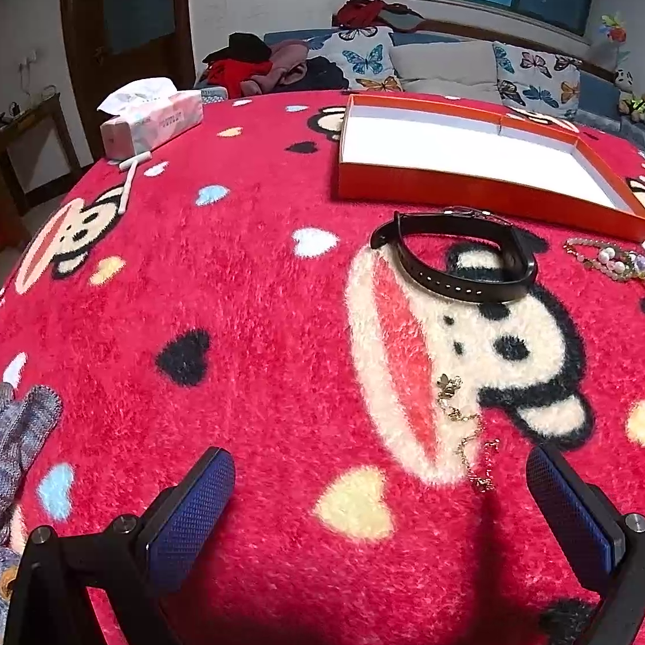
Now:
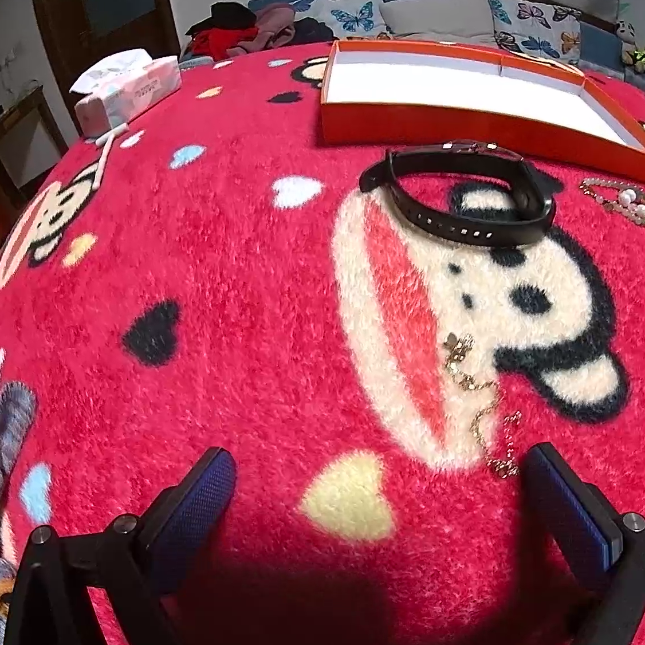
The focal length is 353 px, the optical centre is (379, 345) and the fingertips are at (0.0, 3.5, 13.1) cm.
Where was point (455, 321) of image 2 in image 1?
[447, 364]
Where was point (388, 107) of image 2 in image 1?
[397, 171]
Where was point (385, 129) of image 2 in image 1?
[393, 191]
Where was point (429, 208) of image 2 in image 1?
[429, 267]
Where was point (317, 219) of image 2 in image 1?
[333, 270]
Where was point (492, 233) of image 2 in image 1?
[482, 291]
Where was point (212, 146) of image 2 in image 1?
[235, 189]
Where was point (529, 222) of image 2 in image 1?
[514, 282]
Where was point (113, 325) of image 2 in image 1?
[145, 346]
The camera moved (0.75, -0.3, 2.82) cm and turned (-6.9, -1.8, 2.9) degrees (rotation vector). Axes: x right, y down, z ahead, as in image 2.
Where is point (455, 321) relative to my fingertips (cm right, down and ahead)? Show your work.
Match in image 1: (447, 364)
Lens distortion: small
Without the rotation = (447, 364) rotated by (6.9, 1.8, -2.9) degrees = (458, 318)
Parallax in x = 458 − 455 = 3 px, too small to triangulate
Depth by eye ≈ 13.9 cm
Right of the camera = (x − centre x) × depth / focal length = (455 − 379) × 13.9 / 353 = 3.0 cm
Down from the camera = (y − centre y) × depth / focal length = (321 − 345) × 13.9 / 353 = -0.9 cm
Offset = (right, down, depth) − fingertips = (3.0, -0.9, 13.9) − (0.0, 3.5, 13.1) = (3.0, -4.4, 0.8) cm
Between the fingers? no
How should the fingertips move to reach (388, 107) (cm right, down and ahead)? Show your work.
Match in image 1: (397, 171)
Lens distortion: large, but it has little effect on this depth
Without the rotation = (397, 171) rotated by (6.9, 1.8, -2.9) degrees = (399, 113)
Parallax in x = 399 − 388 = 11 px
Pixels from centre = 399 − 379 = 20 px
Depth = (focal length × move right − pixels from centre × move ahead) / parallax = (353 × 0.75 − 20 × 2.82) / 11 = (264.75 − 56.4) / 11 = 208.35 / 11 = 18.9 cm
Right of the camera ≈ 0.6 cm
Down from the camera ≈ -15.2 cm
Offset = (right, down, depth) − fingertips = (0.6, -15.2, 18.9) − (0.0, 3.5, 13.1) = (0.6, -18.7, 5.8) cm
Between the fingers? no
